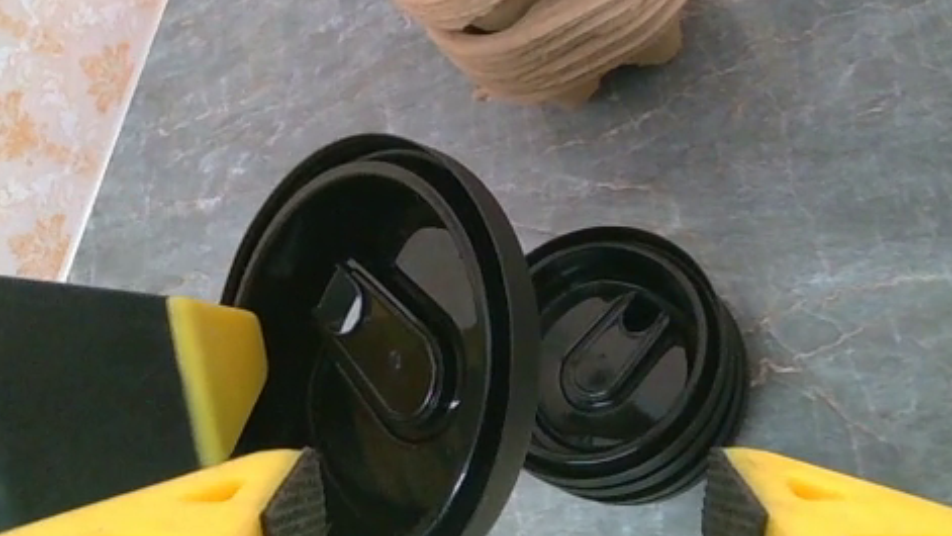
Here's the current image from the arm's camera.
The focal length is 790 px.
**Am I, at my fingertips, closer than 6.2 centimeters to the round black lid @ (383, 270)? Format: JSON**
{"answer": false}

